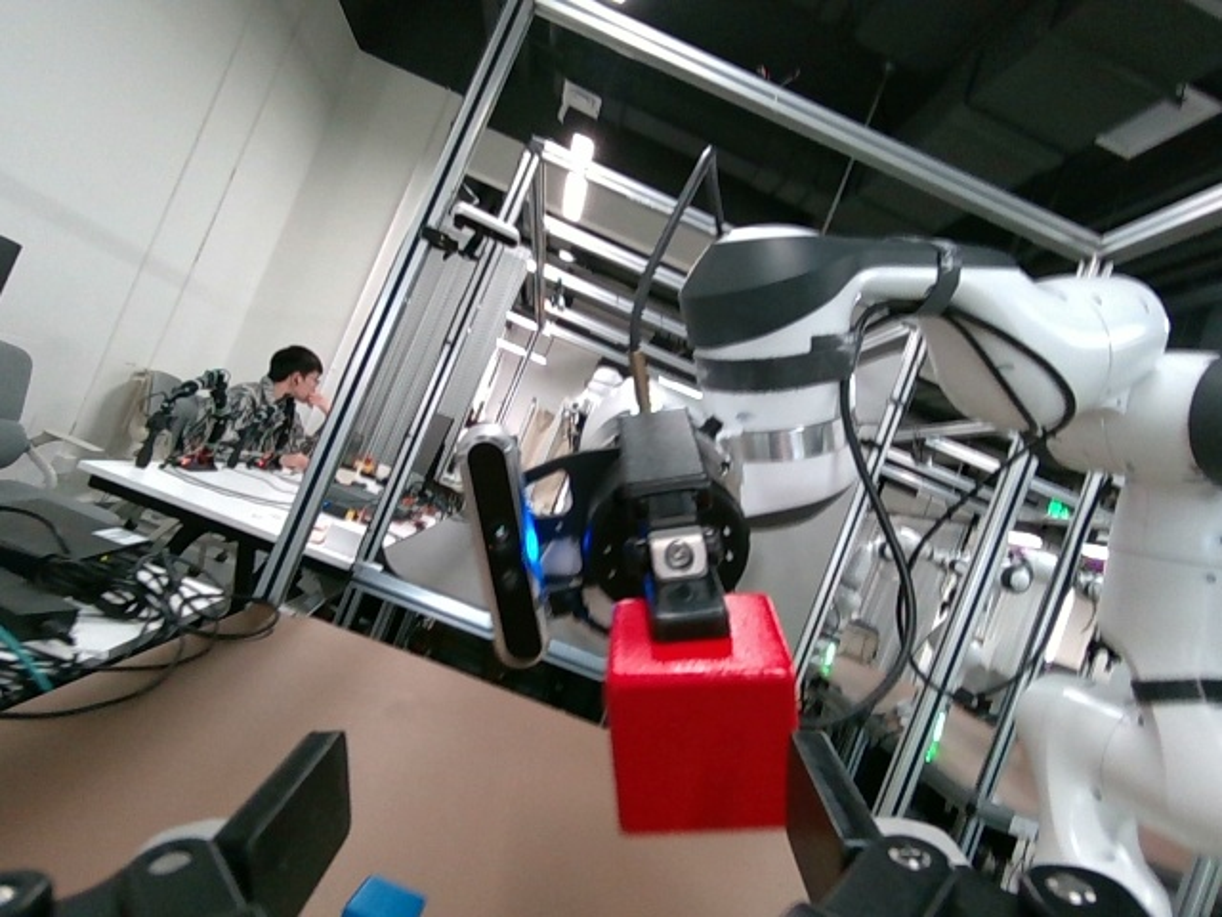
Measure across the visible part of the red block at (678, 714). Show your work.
True size ≈ 5.8 cm
Endpoints: (609, 718), (796, 708)
Apparent size = √((796 − 609)² + (718 − 708)²) = 187 px
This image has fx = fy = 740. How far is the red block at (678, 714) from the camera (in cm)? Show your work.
Depth = focal length × true size ÷ apparent size = 740 × 5.8 ÷ 187 = 23.0 cm
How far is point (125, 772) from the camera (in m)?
0.672
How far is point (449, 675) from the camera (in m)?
1.322
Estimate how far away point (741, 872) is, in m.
0.977
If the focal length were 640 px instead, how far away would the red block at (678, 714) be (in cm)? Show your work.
Depth = focal length × true size ÷ apparent size = 640 × 5.8 ÷ 187 = 19.9 cm
